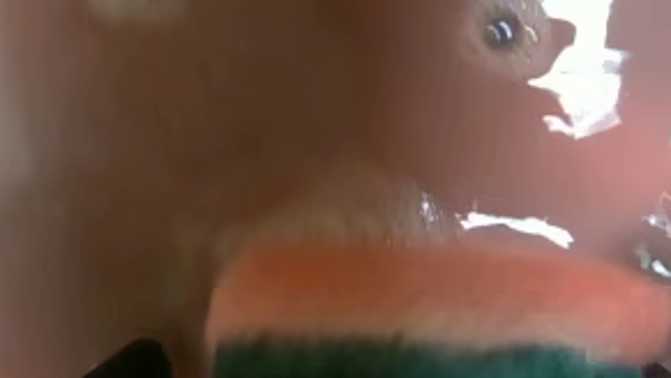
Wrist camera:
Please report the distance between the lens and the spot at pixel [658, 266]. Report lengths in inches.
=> 3.4
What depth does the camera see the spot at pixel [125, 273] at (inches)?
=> 3.8
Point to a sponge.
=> [441, 303]
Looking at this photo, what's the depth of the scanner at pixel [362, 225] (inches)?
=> Scanner not found.
